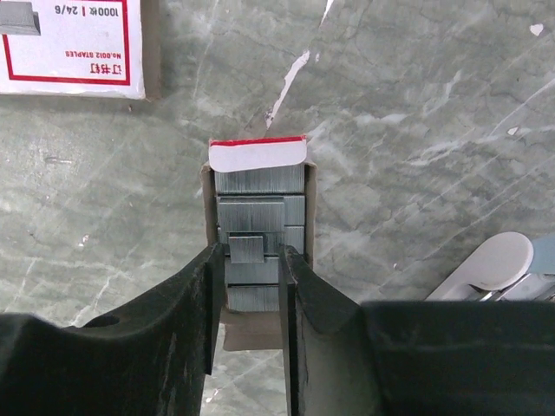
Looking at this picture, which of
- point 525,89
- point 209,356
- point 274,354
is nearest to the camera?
point 209,356

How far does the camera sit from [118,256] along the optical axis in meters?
0.163

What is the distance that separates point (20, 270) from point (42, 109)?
0.075m

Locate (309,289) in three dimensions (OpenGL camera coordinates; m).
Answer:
(0.008, -0.020, -0.095)

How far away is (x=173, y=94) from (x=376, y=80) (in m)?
0.076

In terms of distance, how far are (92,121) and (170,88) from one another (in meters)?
0.034

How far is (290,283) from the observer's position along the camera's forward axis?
99mm

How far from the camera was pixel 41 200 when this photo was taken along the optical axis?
6.08 inches

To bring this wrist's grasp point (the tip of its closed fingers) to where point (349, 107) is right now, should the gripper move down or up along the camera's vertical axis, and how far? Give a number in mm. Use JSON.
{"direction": "up", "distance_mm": 56}

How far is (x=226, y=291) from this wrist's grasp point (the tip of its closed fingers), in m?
0.024

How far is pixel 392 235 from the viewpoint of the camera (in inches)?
6.30

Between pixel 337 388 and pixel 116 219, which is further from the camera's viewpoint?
pixel 116 219

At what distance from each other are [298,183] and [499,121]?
0.080 meters

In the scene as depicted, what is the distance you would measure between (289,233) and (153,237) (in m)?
0.059

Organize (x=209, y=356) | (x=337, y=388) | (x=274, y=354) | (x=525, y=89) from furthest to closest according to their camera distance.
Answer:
(x=274, y=354)
(x=525, y=89)
(x=209, y=356)
(x=337, y=388)

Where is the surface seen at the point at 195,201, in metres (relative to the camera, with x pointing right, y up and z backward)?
(-0.034, 0.003, -0.155)

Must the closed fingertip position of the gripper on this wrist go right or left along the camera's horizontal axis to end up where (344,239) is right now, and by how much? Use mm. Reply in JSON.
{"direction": "right", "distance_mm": 39}

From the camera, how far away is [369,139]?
0.481 feet

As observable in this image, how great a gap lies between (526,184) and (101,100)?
0.560ft

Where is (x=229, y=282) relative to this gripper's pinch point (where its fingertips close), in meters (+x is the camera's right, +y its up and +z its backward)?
(-0.010, -0.013, -0.009)

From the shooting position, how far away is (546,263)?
0.132 metres

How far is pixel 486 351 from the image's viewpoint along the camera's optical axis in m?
0.032

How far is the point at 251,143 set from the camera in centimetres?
13.3

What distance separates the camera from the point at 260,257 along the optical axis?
0.498 ft

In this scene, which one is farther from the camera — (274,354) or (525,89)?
(274,354)

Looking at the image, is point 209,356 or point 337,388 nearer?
point 337,388

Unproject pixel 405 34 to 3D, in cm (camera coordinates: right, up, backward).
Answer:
(4.5, 6.2, -13.4)
